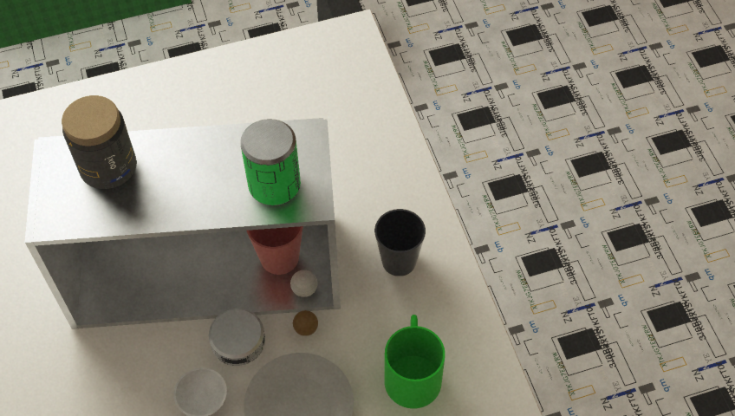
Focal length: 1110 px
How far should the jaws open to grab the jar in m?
0.08 metres
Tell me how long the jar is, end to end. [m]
0.13 metres
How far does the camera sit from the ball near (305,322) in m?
1.70 metres
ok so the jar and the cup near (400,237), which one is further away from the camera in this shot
the cup
